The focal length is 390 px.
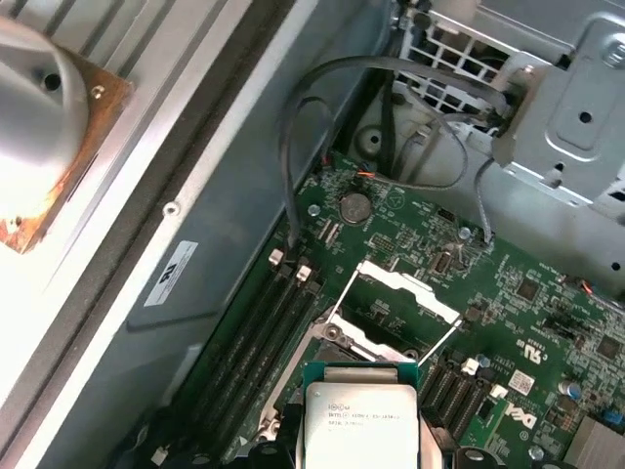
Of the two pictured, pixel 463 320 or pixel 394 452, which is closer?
pixel 394 452

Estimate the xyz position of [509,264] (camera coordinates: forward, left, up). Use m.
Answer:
(0.243, -0.124, -0.015)

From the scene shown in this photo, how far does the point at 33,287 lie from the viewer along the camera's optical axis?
0.276 metres

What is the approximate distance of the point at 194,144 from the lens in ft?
0.432

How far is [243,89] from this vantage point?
0.431 feet

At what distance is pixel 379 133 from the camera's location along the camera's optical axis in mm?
252

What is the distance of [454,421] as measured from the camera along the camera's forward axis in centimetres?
23.4

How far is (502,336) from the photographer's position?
240mm

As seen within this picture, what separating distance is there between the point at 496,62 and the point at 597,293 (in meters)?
0.150

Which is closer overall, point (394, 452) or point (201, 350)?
point (394, 452)

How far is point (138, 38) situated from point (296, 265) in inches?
7.82

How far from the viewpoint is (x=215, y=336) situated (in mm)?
250

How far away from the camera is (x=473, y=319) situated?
24.0cm

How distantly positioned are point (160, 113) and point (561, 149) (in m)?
0.255

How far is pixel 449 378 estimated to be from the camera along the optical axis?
0.238 metres

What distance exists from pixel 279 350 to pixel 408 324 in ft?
0.272

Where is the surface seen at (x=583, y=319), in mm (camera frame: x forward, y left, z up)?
(238, -168, -50)

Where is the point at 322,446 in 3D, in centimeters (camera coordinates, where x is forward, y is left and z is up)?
(13.9, -0.4, -7.4)

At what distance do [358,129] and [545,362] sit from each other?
18.8 centimetres

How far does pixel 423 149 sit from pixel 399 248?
0.067 m
